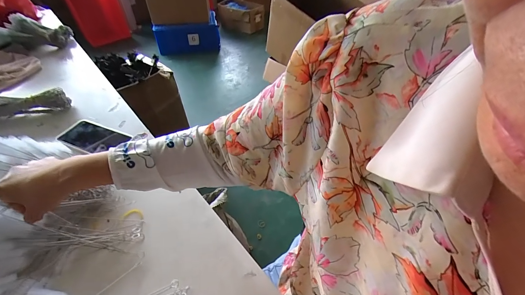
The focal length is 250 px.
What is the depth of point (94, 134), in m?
0.558
